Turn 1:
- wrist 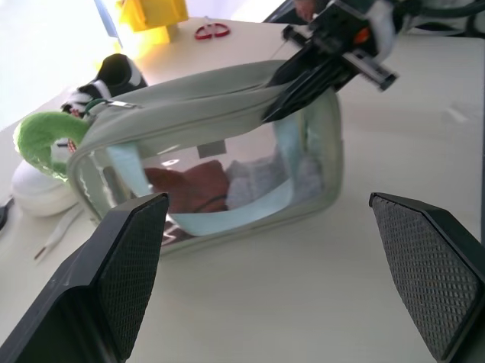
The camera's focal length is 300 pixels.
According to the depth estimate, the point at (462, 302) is 62 mm from the camera.
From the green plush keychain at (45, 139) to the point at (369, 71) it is 306 mm.
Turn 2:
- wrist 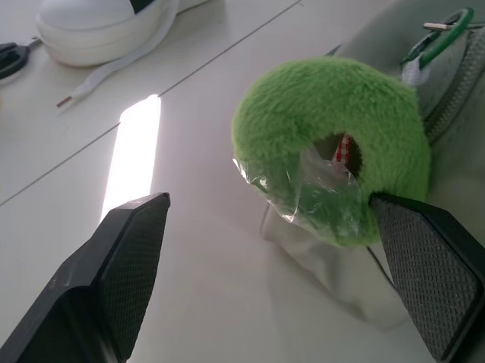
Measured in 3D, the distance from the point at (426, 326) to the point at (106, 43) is 356 mm.
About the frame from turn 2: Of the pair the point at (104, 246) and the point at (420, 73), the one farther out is the point at (420, 73).
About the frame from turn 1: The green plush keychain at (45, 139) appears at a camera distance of 301 mm.
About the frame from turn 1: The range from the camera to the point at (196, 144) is 248 mm.
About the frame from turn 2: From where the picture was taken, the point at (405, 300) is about 80 mm away.
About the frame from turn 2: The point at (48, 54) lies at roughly 325 mm from the camera.
